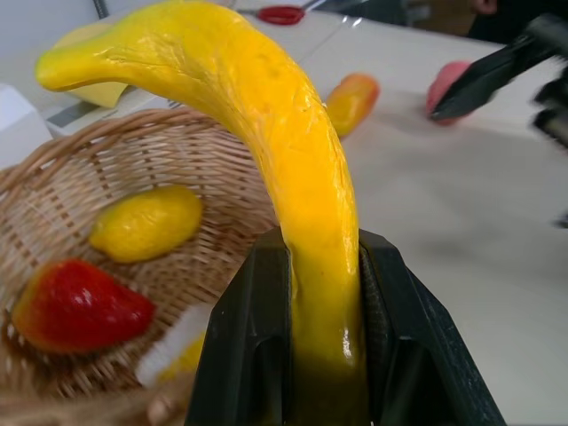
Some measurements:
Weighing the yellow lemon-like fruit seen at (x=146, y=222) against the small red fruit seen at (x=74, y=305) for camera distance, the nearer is the small red fruit.
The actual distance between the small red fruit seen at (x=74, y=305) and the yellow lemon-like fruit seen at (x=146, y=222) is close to 7 cm.
